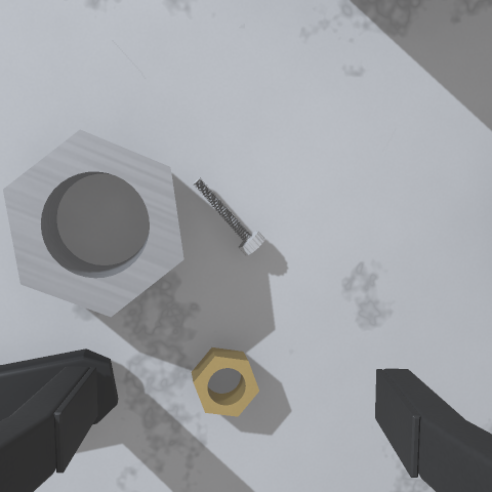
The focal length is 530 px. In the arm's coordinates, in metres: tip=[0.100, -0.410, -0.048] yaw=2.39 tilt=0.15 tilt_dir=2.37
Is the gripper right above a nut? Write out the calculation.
Nut: pixel (232, 398)
Going straight down, the gripper lands at: (227, 372)
Error right in the image ≈ 0.000 m
Error up in the image ≈ -0.006 m
Image right, in the arm's axes = (cos(yaw), sin(yaw)) = (cos(2.39), sin(2.39)) = (-0.731, 0.683)
Image up, in the arm's axes = (-sin(yaw), cos(yaw)) = (-0.683, -0.731)
Move = error right × image right + error up × image up = 0.000 × (-0.731, 0.683) + (-0.006) × (-0.683, -0.731) = (0.004, 0.004) m
Goal = tip + move = (0.100, -0.410) + (0.004, 0.004) = (0.104, -0.406) m
Length of the move = √(0.004² + 0.004²) = 0.006 m
Lined up (within 0.02 m)? 0.006 < 0.02, so yes
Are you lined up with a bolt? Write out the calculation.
Bolt: pixel (230, 218)
Going straight down, the gripper lands at: (227, 372)
Error right in the image ≈ 0.000 m
Error up in the image ≈ 0.044 m
Image right, in the arm's axes = (cos(yaw), sin(yaw)) = (cos(2.39), sin(2.39)) = (-0.731, 0.683)
Image up, in the arm's axes = (-sin(yaw), cos(yaw)) = (-0.683, -0.731)
Move = error right × image right + error up × image up = 0.000 × (-0.731, 0.683) + 0.044 × (-0.683, -0.731) = (-0.030, -0.032) m
Goal = tip + move = (0.100, -0.410) + (-0.030, -0.032) = (0.070, -0.442) m
Length of the move = √((-0.030)² + (-0.032)²) = 0.044 m
Lined up (within 0.02 m)? 0.044 ≥ 0.02, so no
